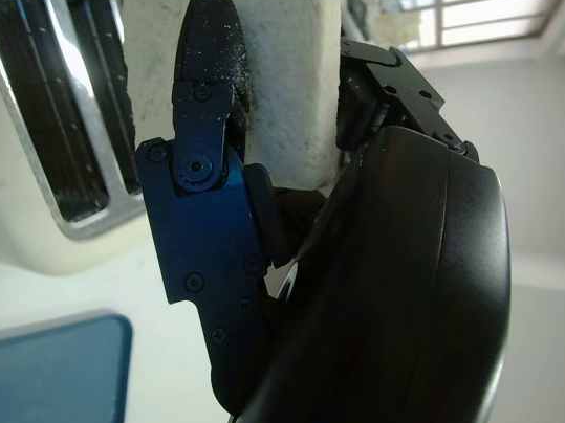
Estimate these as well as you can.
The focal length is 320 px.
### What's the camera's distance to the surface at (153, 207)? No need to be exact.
8cm

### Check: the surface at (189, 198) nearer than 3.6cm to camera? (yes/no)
No

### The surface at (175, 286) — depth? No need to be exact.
8cm

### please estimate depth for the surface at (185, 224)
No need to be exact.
8cm

